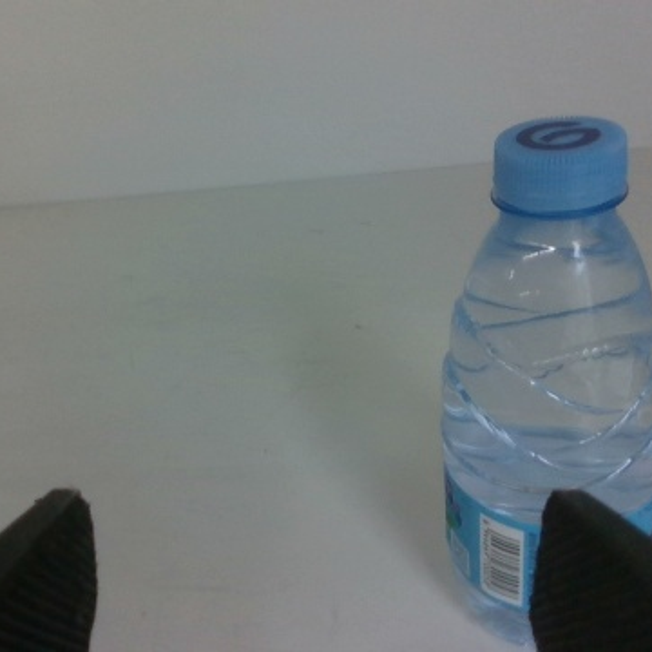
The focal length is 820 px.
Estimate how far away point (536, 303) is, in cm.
20.1
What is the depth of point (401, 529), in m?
0.316
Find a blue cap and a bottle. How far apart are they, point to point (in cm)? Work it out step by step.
Blue cap: at (560, 154), depth ≈ 18.7 cm
Bottle: at (556, 390), depth ≈ 20.7 cm
Offset across the image ≈ 5.5 cm
Depth offset = 20.7 − 18.7 = 2.0 cm
Straight-line distance = √(offset across the image² + depth offset²) = √(5.5² + 2.0²) = 5.9 cm
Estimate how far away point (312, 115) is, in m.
0.605
